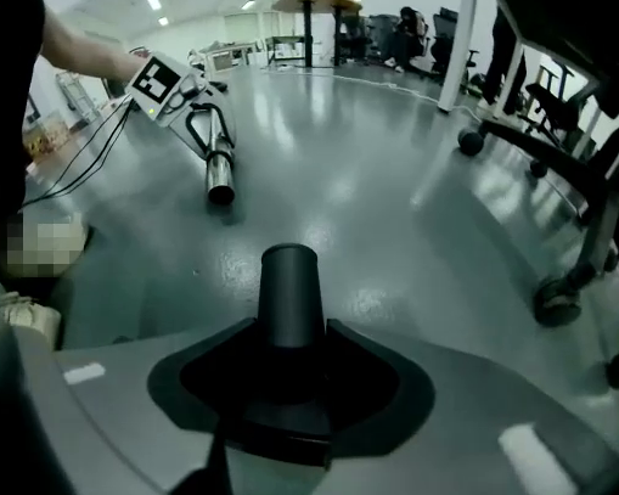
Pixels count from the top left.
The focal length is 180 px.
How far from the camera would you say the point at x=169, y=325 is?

Approximately 16.4cm

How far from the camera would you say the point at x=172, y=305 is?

Approximately 17.5cm

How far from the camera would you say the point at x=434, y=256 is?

Approximately 21.4cm

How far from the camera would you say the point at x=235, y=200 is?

Approximately 26.7cm

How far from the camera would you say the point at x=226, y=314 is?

Approximately 17.5cm

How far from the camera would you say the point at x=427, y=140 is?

Approximately 40.4cm

